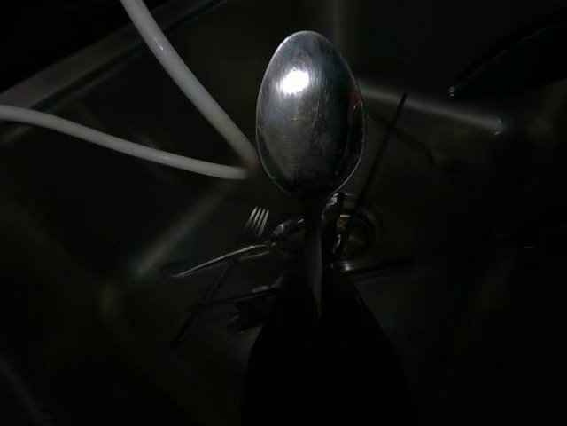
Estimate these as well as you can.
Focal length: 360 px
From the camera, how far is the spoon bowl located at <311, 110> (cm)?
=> 11.8 centimeters
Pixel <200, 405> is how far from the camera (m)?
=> 0.285 meters
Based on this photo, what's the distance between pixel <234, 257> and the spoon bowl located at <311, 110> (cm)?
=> 28.1 centimeters
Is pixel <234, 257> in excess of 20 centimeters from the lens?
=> yes
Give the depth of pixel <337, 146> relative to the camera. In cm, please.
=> 11.9 centimeters
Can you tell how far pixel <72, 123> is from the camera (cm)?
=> 26.8 centimeters
